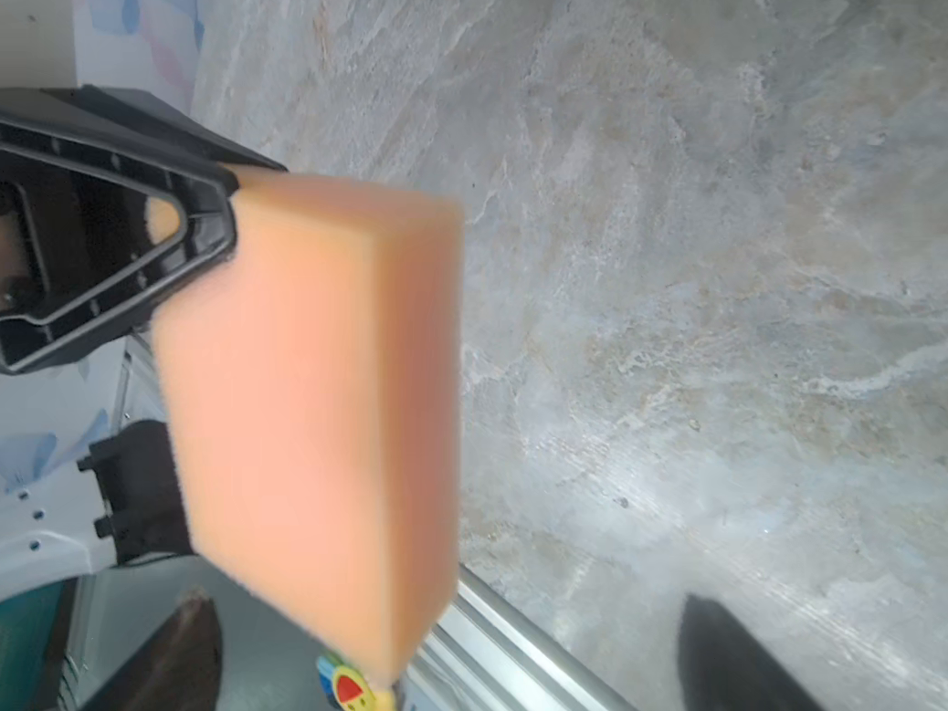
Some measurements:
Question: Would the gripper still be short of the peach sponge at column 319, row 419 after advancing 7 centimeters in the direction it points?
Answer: No

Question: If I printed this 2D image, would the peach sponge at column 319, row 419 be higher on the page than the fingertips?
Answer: Yes.

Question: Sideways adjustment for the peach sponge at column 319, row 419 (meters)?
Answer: 0.026 meters to the left.

